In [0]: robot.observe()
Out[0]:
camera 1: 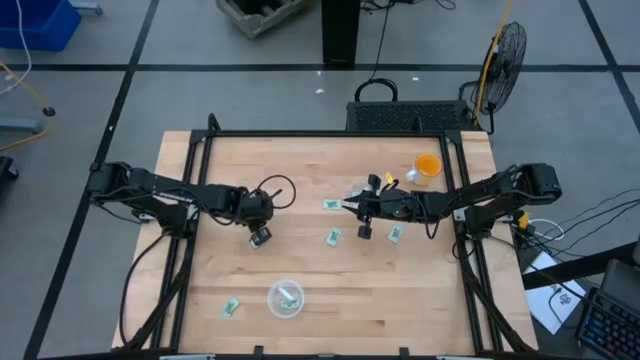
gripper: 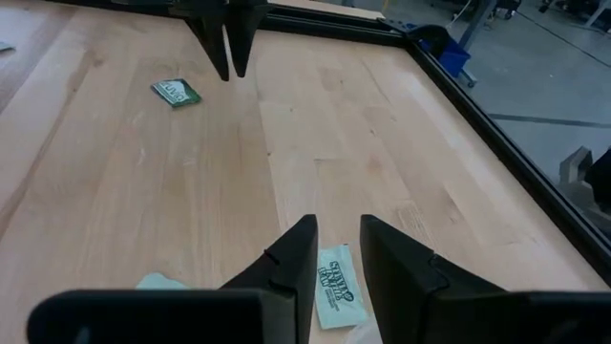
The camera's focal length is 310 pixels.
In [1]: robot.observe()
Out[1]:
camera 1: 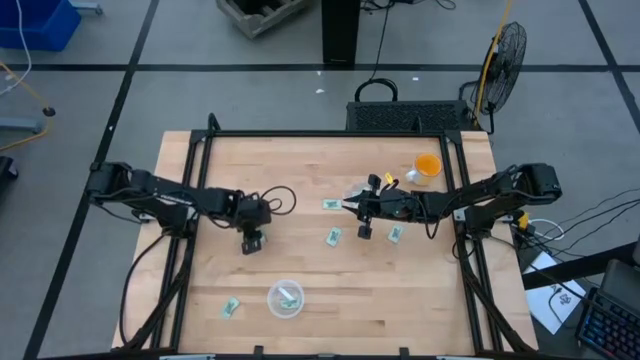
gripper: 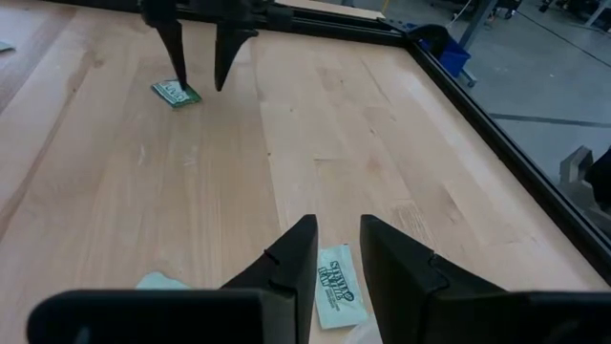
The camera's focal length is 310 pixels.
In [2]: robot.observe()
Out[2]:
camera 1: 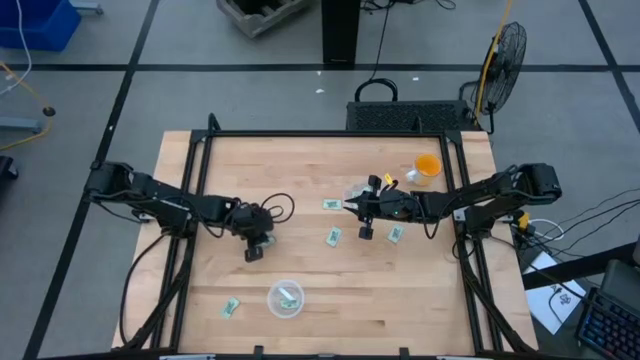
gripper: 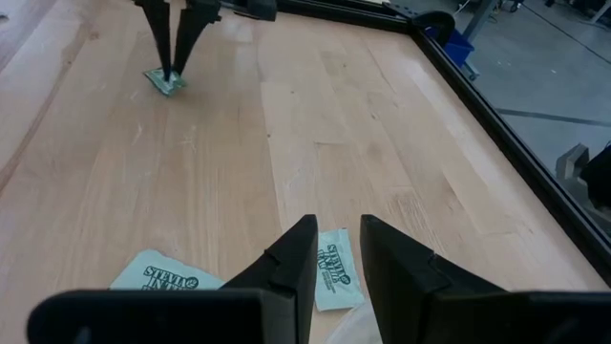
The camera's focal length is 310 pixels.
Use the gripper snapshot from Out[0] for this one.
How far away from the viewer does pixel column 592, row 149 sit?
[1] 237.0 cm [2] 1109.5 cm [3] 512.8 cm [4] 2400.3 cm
1
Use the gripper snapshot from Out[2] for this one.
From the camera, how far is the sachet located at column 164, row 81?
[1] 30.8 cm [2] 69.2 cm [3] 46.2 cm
1
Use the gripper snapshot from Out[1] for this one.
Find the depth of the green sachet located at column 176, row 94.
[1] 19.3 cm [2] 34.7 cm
2
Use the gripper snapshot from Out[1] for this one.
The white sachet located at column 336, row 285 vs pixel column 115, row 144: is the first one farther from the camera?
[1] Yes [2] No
2
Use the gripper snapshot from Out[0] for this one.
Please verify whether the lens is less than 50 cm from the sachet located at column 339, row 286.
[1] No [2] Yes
2
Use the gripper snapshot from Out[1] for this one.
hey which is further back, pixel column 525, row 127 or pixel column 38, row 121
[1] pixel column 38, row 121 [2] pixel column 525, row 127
2
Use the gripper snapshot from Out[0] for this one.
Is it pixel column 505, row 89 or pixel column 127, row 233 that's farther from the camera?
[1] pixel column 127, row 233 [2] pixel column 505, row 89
2
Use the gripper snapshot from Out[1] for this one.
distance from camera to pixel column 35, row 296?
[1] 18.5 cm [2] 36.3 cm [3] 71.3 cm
1
